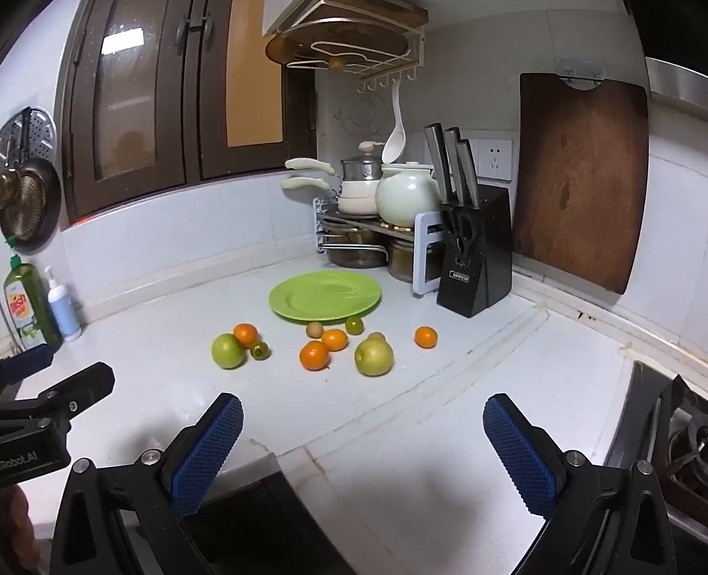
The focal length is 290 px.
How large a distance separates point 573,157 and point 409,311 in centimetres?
43.7

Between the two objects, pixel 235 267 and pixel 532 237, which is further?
pixel 235 267

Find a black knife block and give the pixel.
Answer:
[475,261]

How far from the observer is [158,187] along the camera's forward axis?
619 millimetres

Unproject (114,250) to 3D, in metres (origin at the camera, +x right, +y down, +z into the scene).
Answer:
(-0.595, -0.104, 0.546)

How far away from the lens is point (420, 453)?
0.846ft

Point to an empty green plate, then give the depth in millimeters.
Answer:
(325, 296), 596 millimeters

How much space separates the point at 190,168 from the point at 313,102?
41.5cm

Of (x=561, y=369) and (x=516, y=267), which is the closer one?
(x=561, y=369)

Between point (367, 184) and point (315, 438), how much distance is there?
574 millimetres

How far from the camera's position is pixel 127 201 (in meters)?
0.575

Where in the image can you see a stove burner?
(696, 451)

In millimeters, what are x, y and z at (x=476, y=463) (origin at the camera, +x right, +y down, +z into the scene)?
(123, 175, 237)

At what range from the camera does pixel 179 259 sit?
0.661 metres

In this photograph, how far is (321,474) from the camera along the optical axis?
0.240 m

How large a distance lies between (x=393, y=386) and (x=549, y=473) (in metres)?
0.309

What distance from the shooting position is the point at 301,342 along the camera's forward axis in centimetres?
45.3

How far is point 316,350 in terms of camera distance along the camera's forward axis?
381 millimetres

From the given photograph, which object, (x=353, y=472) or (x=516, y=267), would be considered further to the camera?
(x=516, y=267)

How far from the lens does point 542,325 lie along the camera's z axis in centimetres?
46.4

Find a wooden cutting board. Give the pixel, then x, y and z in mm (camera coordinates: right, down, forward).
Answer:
(580, 181), at (402, -201, 386)
